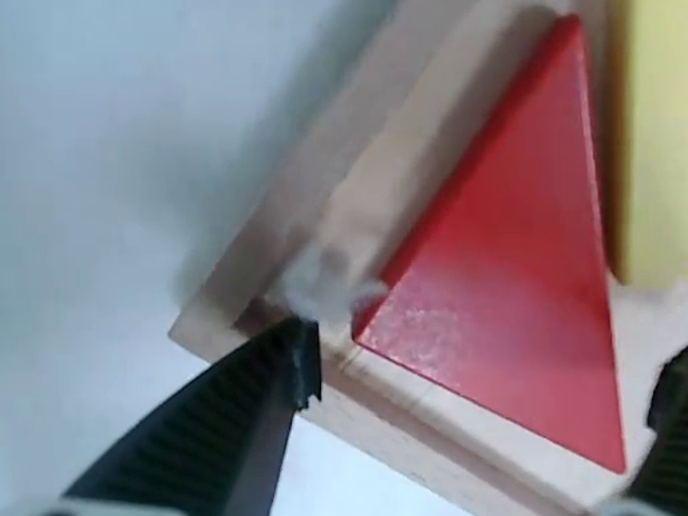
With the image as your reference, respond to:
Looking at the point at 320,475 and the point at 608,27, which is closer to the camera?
the point at 608,27

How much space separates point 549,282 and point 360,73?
0.195 ft

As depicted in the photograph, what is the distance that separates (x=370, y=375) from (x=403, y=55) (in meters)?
0.074

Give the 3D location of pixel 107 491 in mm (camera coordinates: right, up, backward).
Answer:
(-32, -31, -82)

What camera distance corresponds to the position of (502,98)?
119 millimetres

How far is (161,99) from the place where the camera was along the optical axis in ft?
0.392

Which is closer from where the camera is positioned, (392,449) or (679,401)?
(679,401)

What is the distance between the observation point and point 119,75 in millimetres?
117

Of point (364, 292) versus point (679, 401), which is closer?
point (679, 401)

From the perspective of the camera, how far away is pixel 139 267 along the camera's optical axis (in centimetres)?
13.5

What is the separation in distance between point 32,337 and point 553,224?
120 millimetres

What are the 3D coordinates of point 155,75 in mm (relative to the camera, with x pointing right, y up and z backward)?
(-37, 36, -117)

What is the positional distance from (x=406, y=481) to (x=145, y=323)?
7.8cm

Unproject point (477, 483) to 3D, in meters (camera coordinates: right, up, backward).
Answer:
(0.032, -0.054, -0.151)

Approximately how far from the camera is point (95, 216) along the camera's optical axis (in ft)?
0.425

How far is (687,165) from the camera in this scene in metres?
0.118

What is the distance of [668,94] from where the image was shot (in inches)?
4.44

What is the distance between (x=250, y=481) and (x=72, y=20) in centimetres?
8.9

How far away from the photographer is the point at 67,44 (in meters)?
0.115

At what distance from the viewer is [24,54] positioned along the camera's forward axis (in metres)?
0.115
